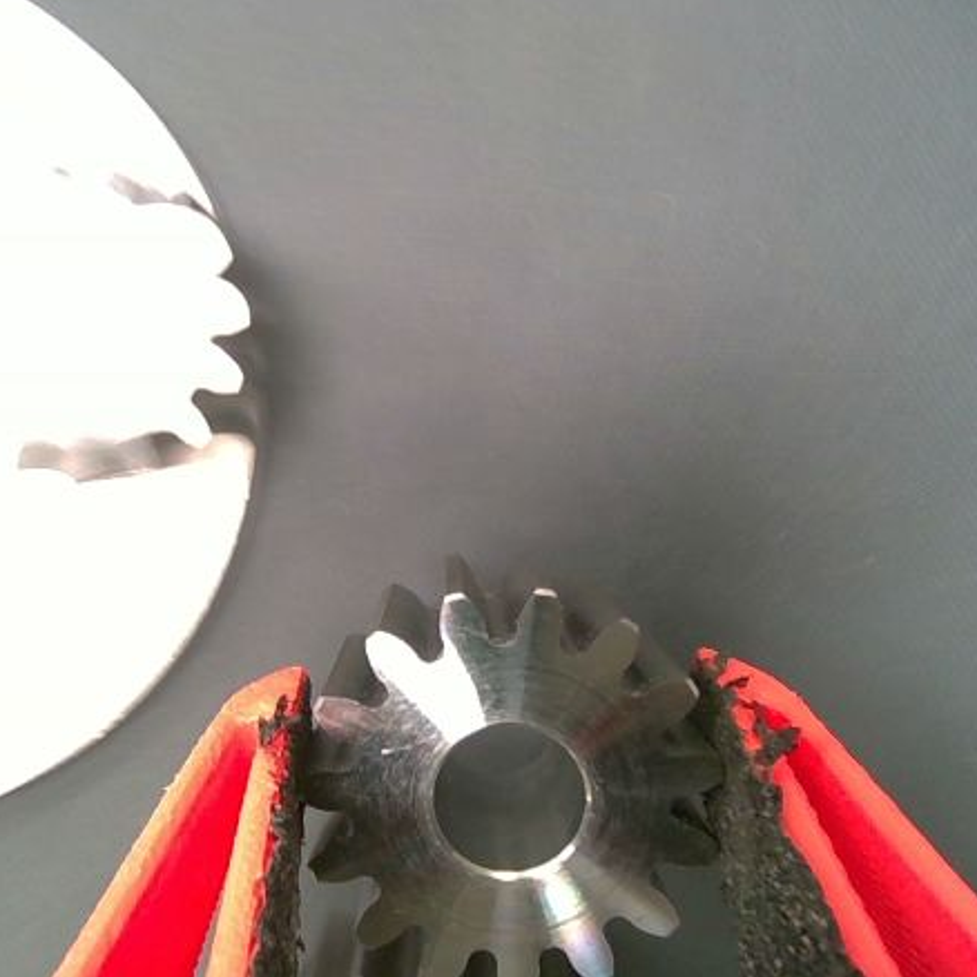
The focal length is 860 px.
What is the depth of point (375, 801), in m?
0.084
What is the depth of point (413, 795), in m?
0.084
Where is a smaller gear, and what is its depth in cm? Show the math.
Pixel: (507, 801)
Edge pixels: (315, 719), (674, 862)
Size in the image = √((674 − 315)² + (862 − 719)²) = 386 px
True size ≈ 3.8 cm
Depth = focal length × true size ÷ size in the image = 860 × 3.8 ÷ 386 = 8.5 cm
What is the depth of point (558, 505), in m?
0.142
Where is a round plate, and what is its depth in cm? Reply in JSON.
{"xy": [41, 683], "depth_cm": 13.8}
